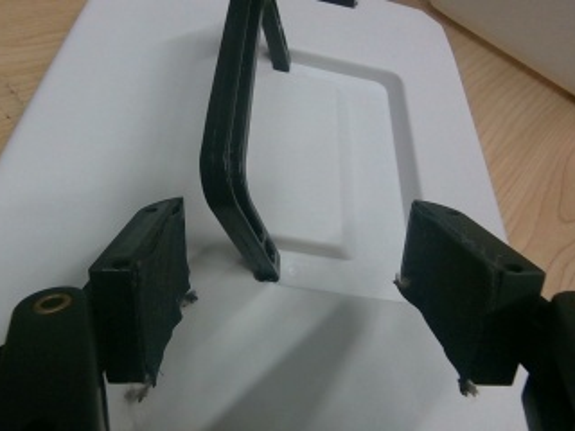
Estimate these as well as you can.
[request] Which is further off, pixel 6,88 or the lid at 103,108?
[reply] pixel 6,88
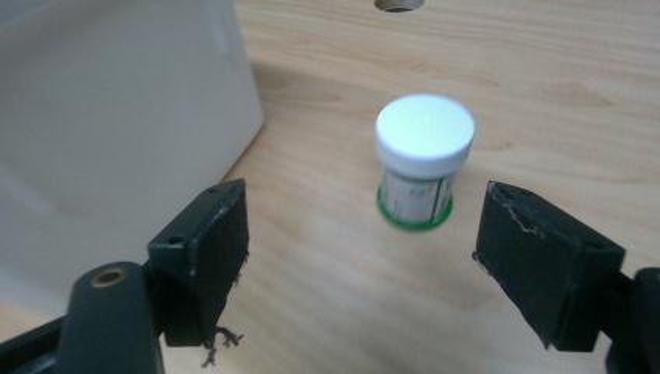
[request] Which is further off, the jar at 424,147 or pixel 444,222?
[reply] pixel 444,222
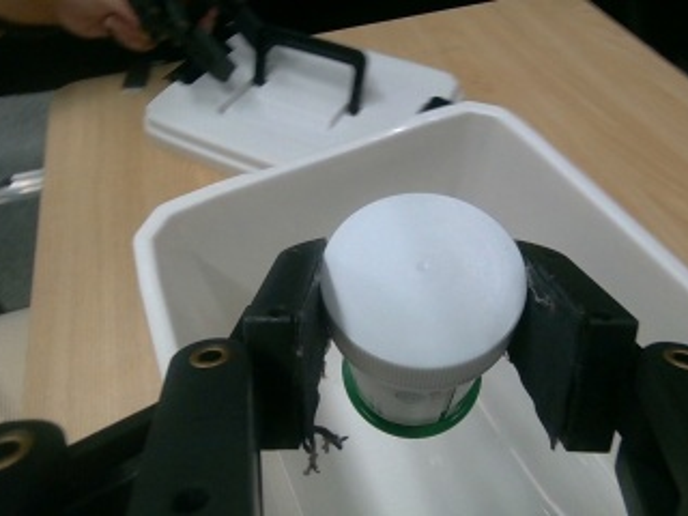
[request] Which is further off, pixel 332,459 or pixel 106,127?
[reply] pixel 106,127
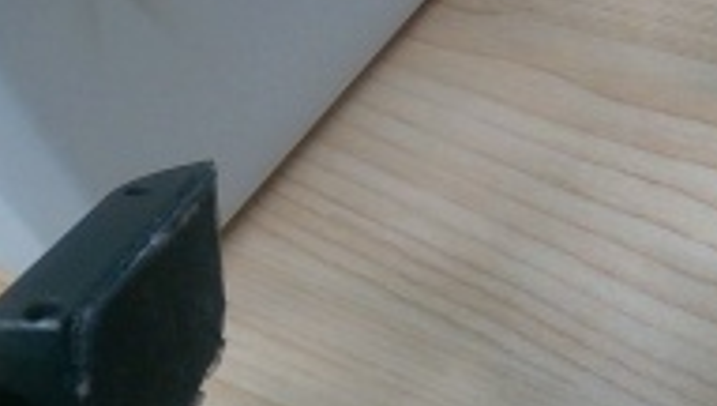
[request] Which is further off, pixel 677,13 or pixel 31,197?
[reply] pixel 677,13
